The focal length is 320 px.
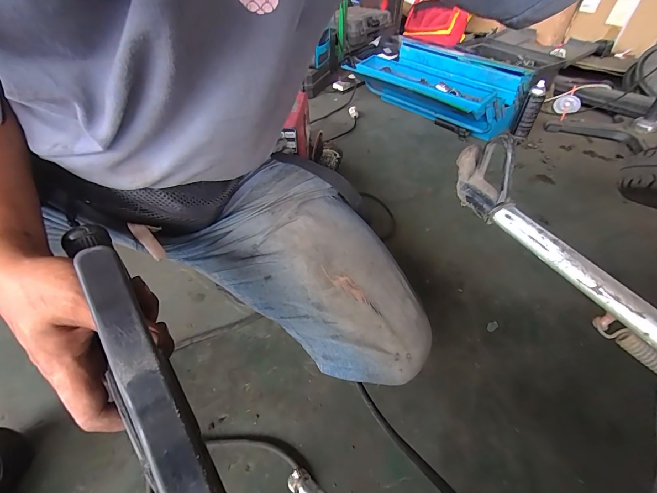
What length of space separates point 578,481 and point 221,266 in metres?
0.570

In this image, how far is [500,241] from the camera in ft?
2.596

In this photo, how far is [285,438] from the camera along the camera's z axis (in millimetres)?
496

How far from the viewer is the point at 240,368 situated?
574 millimetres

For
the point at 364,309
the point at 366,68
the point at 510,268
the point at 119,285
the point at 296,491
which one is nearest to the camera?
the point at 119,285

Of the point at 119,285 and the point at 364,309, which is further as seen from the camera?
the point at 364,309

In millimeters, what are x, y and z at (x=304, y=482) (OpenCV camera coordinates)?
(-21, 203, 276)

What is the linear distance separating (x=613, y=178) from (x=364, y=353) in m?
1.089

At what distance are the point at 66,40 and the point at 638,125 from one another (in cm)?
166.3

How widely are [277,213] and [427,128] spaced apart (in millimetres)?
1084

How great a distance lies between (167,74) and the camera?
0.680 feet

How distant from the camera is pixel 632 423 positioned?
487mm

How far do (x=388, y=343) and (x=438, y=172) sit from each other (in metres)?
0.817

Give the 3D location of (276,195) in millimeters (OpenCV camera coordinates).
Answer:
(-68, -66, 417)

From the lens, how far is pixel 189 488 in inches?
7.39

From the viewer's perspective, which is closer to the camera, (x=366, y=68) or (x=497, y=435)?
(x=497, y=435)

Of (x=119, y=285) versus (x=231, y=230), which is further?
(x=231, y=230)

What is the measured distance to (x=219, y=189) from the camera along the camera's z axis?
37.1 cm

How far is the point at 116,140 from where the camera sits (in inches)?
9.66

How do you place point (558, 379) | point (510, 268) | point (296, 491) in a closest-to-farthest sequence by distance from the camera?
point (296, 491)
point (558, 379)
point (510, 268)

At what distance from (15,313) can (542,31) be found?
7.787 feet

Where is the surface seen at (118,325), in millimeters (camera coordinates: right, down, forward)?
(-131, 49, 200)

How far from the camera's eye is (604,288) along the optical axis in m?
0.236
